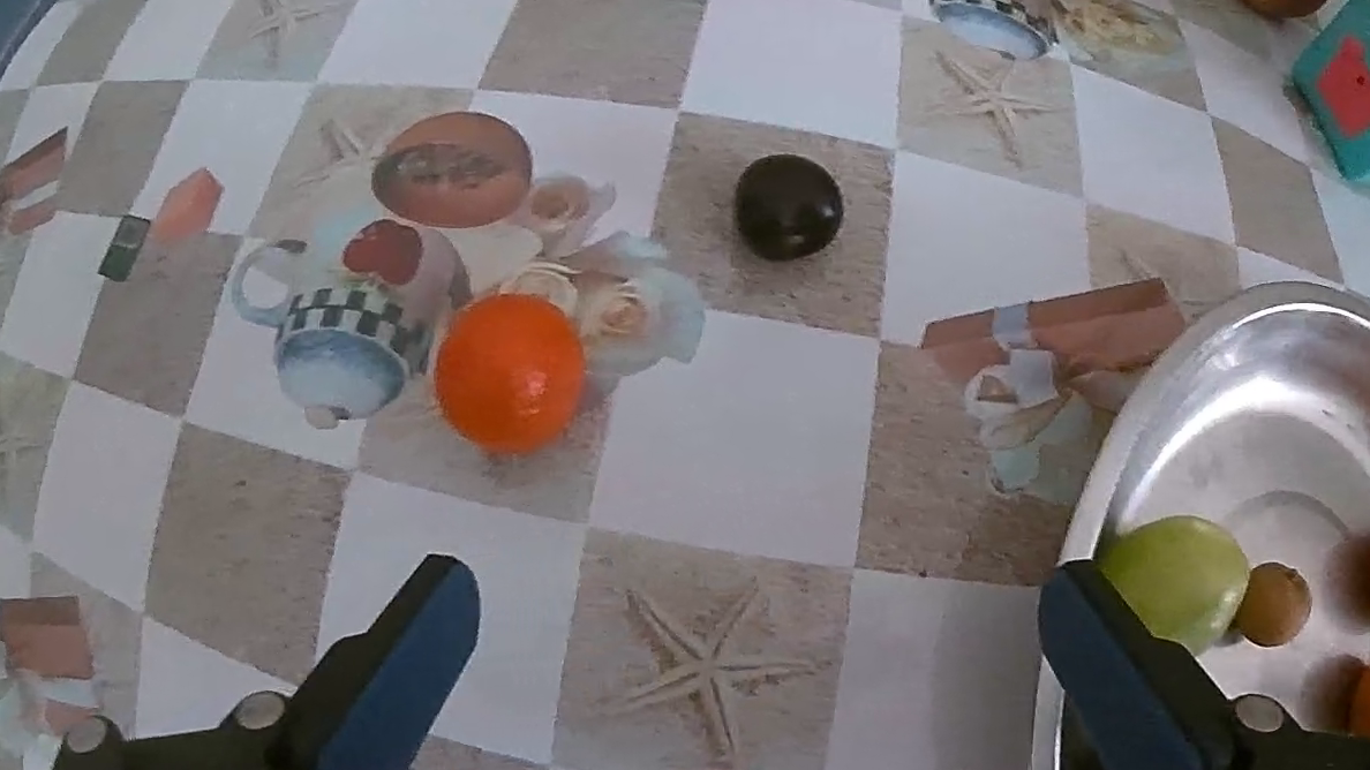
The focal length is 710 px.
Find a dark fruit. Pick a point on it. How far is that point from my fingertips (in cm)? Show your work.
Where the fingertips would meet: at (751, 541), depth ≈ 13.1 cm
Dark fruit: at (788, 204), depth ≈ 17.7 cm
Ahead = object depth - fingertip depth = 17.7 - 13.1 = 4.6 cm
Right of the fingertips ≈ 0.9 cm
Down from the fingertips ≈ -7.3 cm
Straight-line distance = √(ahead² + right² + down²) = √(4.6² + 0.9² + (-7.3)²) = 8.7 cm
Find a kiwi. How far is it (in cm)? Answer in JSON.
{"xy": [1274, 610], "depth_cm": 15.3}
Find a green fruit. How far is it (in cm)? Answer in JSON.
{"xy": [1179, 573], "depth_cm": 14.1}
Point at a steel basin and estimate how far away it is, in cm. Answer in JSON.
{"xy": [1288, 422], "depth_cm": 19.1}
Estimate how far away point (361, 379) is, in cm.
17.4
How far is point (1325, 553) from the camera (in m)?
0.180
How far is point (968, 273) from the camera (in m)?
0.198
